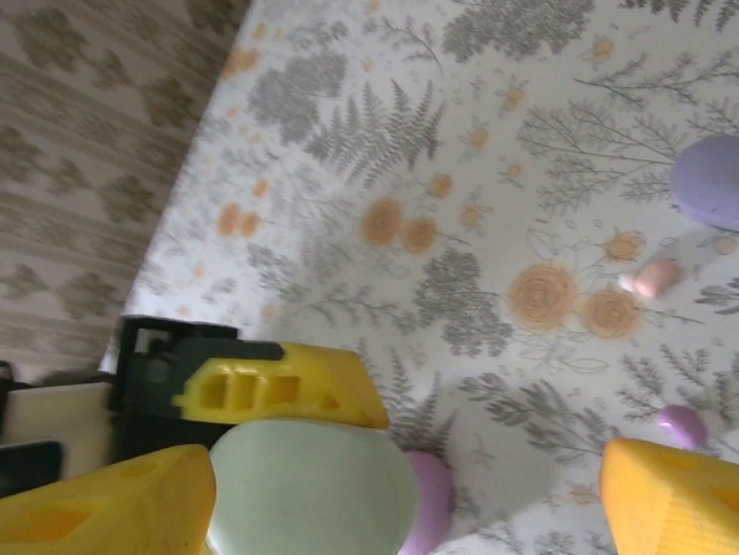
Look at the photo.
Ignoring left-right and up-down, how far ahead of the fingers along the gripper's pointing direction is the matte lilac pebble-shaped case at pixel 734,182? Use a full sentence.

For the fingertips to be even with the matte lilac pebble-shaped case at pixel 734,182, the arm must advance 15.0 cm.

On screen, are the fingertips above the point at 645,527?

Yep.

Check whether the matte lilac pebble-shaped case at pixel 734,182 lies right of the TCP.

yep

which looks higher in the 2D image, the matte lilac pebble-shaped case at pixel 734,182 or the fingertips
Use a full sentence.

The matte lilac pebble-shaped case at pixel 734,182 is higher in the 2D image.

